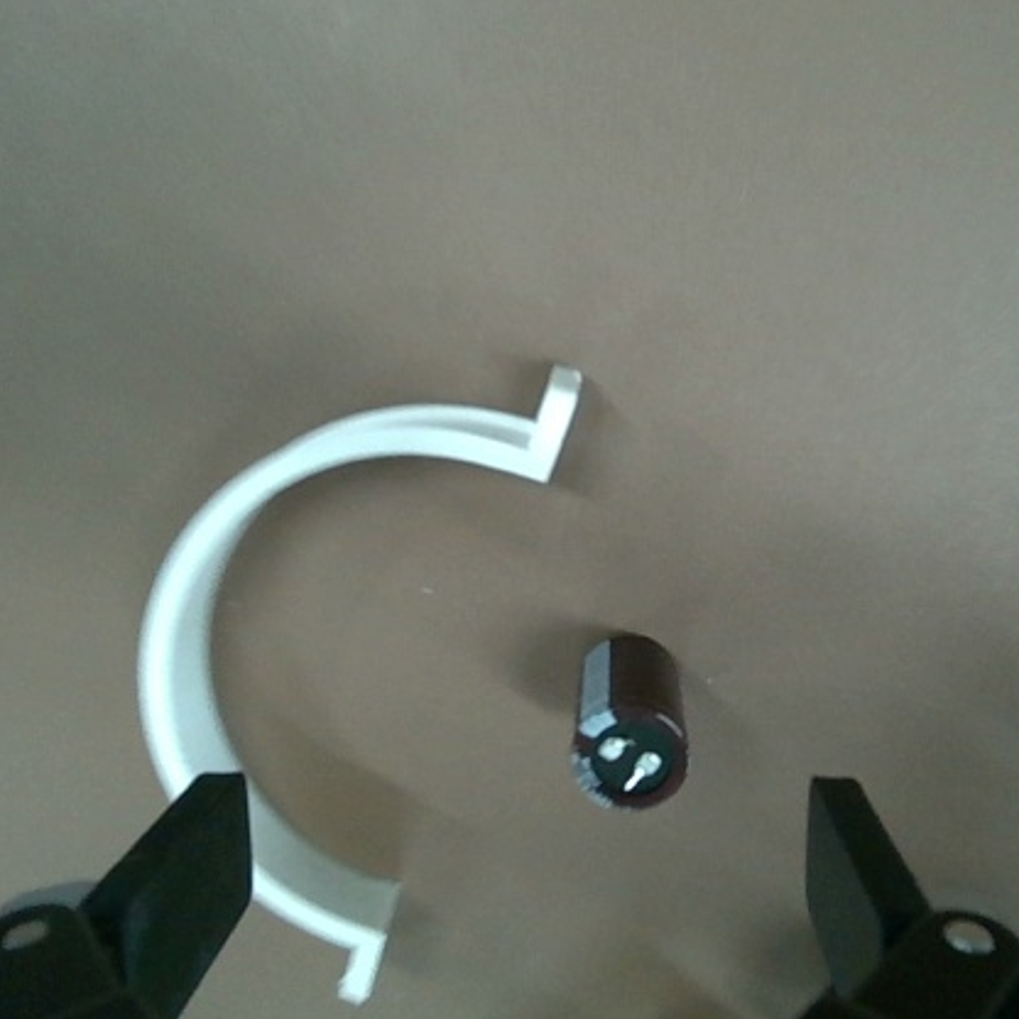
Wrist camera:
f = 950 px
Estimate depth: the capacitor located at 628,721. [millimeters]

approx. 227 mm

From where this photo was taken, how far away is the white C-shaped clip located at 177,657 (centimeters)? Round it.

approx. 26 cm

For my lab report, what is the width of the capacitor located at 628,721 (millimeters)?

approx. 26 mm

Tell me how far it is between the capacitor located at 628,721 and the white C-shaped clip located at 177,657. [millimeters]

approx. 128 mm

